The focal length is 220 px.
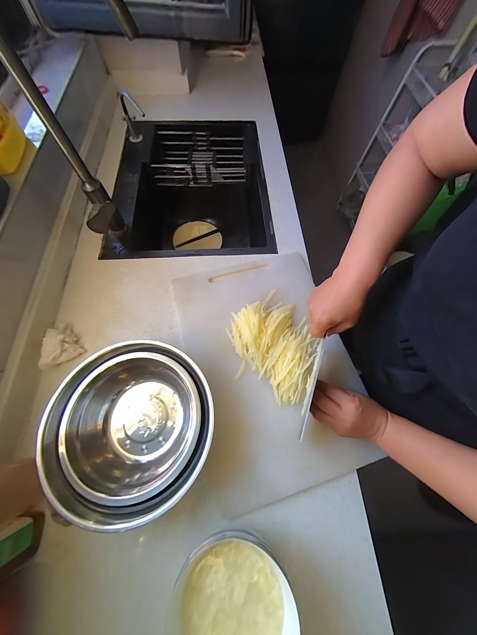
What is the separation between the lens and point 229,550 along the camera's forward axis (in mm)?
284

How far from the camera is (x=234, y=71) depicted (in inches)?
33.77

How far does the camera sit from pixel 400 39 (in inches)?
36.89

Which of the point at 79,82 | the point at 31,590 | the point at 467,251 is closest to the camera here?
the point at 467,251

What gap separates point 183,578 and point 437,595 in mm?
951

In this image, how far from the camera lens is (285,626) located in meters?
0.250

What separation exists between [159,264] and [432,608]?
4.117 ft

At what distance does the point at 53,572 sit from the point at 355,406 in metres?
0.530

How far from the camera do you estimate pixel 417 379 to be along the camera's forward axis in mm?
285

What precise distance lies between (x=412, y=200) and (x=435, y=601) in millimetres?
1130

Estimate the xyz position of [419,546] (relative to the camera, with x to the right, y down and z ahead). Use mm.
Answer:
(717, 908, 853)

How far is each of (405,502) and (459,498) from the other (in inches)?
44.06

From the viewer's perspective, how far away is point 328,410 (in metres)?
0.345

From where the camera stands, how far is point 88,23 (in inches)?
20.84

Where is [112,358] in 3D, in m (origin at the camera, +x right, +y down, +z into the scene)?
(-0.223, 0.073, 0.383)

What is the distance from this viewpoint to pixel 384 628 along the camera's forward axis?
298 millimetres

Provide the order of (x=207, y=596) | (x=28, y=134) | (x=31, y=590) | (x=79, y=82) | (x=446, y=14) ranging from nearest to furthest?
(x=207, y=596) → (x=31, y=590) → (x=28, y=134) → (x=79, y=82) → (x=446, y=14)

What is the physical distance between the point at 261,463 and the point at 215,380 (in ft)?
0.531

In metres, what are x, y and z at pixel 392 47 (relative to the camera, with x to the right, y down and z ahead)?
(0.685, -1.202, 0.959)

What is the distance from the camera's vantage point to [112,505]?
0.971 feet

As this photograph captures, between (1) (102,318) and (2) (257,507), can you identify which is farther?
(1) (102,318)

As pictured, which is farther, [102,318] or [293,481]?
[102,318]

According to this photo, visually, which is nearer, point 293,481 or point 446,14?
point 293,481
